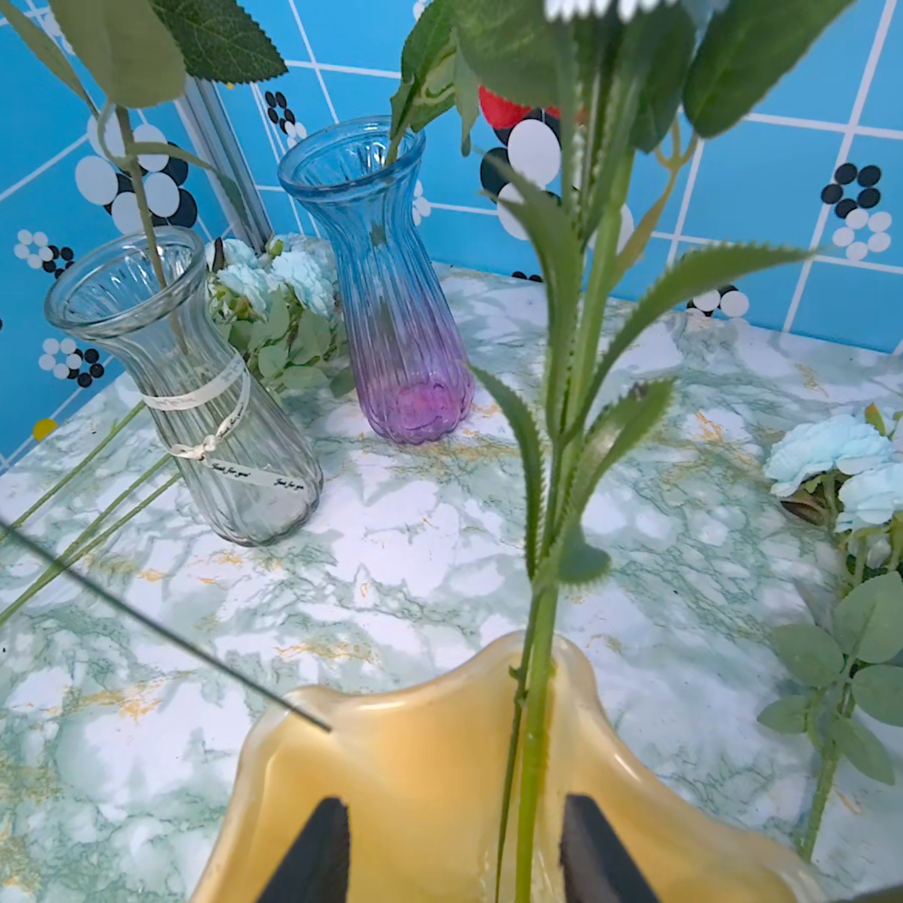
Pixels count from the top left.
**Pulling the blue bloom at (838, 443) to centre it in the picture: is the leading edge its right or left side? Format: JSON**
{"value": "left"}

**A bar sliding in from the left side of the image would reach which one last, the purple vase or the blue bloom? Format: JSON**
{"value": "the blue bloom"}

